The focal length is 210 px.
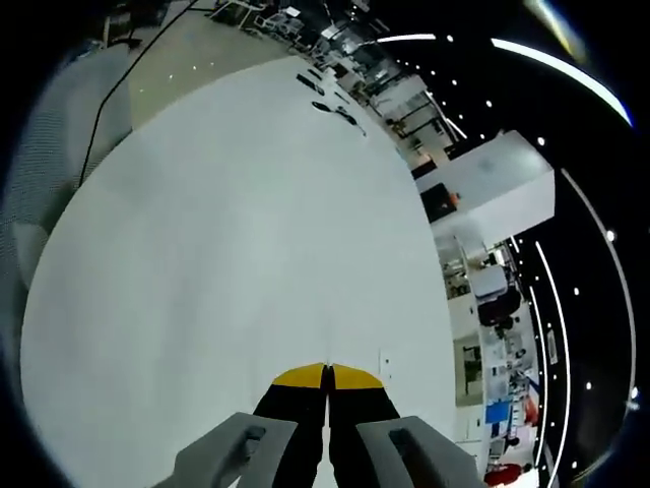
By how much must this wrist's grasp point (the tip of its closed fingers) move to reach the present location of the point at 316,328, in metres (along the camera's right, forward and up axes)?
(-0.025, 0.189, -0.045)

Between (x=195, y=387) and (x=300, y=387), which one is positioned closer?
(x=300, y=387)

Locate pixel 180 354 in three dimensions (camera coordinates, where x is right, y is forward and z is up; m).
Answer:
(-0.152, 0.172, -0.095)

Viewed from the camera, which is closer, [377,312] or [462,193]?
[377,312]

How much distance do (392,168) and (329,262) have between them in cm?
88.2

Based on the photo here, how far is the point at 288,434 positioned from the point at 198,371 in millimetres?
192

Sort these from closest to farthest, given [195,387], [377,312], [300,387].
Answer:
[300,387] → [195,387] → [377,312]

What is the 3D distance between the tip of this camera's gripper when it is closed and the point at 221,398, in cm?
16.6

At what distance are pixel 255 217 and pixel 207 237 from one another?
87mm

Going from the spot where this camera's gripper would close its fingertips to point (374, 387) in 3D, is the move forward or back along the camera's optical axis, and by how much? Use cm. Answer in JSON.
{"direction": "back", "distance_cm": 4.6}

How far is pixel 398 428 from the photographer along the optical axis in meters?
0.052

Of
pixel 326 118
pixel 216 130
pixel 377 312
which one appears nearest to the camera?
pixel 216 130

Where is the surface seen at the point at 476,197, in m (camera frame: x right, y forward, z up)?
(1.959, 2.190, 0.846)

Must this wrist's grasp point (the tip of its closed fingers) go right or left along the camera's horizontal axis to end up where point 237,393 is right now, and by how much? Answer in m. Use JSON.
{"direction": "left", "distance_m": 0.112}

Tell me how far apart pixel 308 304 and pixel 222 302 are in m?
0.133

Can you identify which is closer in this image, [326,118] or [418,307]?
[418,307]

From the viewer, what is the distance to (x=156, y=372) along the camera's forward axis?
0.145 meters

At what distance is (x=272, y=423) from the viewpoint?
0.053 m

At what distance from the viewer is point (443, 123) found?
490.6 cm

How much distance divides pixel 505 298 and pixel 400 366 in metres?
2.303

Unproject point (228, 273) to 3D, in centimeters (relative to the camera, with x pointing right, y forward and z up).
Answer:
(-12.2, 24.9, -1.4)

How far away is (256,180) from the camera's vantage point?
334 mm

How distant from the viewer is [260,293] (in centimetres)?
27.3

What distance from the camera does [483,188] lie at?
214.3cm

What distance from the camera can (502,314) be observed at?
5.649 ft

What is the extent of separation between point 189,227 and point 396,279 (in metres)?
0.505

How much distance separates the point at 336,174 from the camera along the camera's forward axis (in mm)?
537
